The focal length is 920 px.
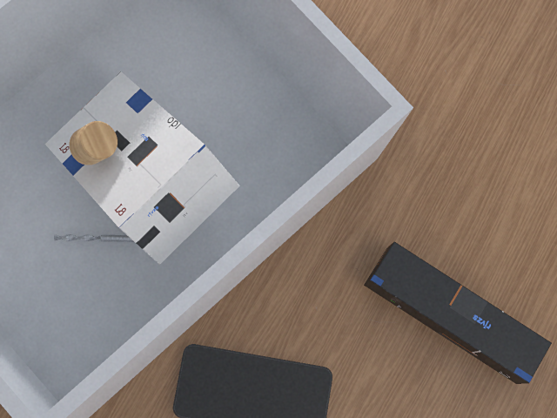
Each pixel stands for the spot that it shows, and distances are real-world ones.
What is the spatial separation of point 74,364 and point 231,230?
196 millimetres

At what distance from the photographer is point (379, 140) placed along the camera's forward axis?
2.538 ft

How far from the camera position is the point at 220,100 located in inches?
36.55

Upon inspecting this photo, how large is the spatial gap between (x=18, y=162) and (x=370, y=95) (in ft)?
1.165

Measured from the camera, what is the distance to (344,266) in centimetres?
90.7

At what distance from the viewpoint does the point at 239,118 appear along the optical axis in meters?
0.926

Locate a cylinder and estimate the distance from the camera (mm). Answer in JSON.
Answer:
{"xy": [93, 143], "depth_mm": 775}

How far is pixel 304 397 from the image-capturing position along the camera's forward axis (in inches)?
34.29

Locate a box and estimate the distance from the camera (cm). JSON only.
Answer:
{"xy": [458, 314], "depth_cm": 86.7}

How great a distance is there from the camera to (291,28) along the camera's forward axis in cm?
82.2

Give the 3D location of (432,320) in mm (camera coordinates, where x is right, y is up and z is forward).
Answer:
(144, -104, 864)

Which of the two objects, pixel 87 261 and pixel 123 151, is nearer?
pixel 123 151

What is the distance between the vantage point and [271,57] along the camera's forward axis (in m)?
0.929

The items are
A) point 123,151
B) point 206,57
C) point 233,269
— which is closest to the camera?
point 233,269

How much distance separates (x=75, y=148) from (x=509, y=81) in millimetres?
456

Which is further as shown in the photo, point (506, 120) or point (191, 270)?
point (506, 120)

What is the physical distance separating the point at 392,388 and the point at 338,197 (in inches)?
7.65

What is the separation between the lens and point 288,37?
2.772 feet

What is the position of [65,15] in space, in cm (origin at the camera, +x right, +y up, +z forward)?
(-19.7, 18.0, 85.5)
